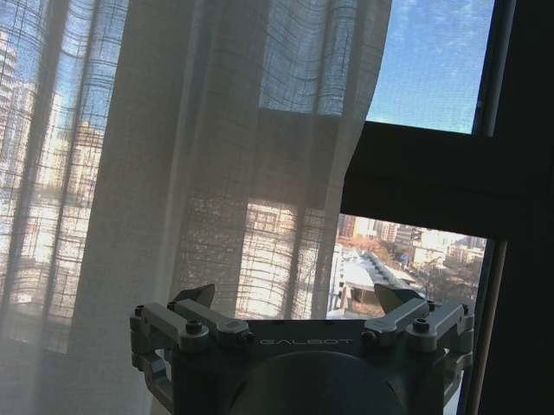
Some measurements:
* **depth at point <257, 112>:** 38.3cm.
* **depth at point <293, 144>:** 38.1cm.
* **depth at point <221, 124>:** 38.1cm.
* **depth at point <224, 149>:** 38.1cm.
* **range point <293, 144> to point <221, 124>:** 8.4cm.
